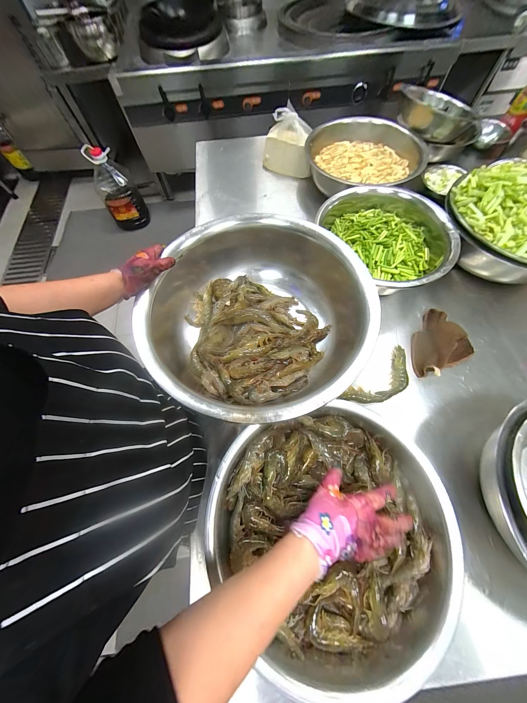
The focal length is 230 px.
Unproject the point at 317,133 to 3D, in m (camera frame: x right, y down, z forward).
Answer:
(0.186, -0.750, 0.791)

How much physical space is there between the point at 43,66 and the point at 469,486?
9.258 ft

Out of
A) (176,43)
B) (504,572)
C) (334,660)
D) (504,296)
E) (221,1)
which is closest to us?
(334,660)

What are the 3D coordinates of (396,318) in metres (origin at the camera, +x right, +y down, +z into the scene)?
(0.348, -0.086, 0.604)

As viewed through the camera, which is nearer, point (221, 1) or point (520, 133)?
point (520, 133)

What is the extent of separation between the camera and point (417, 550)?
1.171 ft

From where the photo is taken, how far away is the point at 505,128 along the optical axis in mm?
824

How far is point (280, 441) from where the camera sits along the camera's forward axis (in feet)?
1.396

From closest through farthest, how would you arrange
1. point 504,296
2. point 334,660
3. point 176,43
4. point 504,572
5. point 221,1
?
point 334,660 → point 504,572 → point 504,296 → point 176,43 → point 221,1

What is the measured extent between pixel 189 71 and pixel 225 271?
1.520m

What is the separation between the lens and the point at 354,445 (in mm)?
447

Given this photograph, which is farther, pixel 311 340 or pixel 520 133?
pixel 520 133

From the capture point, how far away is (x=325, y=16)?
1.365m

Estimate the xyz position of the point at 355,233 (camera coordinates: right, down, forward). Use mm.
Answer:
(248, -316, 619)

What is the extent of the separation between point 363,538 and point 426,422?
1.012 feet

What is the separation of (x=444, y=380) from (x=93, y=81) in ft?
7.636

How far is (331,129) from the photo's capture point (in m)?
0.792

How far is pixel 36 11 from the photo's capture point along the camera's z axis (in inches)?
48.36

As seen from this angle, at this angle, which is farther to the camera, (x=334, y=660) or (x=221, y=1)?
(x=221, y=1)

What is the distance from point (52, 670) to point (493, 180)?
38.04 inches

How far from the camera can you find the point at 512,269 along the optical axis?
0.594 metres

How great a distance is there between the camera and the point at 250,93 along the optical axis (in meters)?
1.351

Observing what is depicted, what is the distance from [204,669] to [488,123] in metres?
1.542
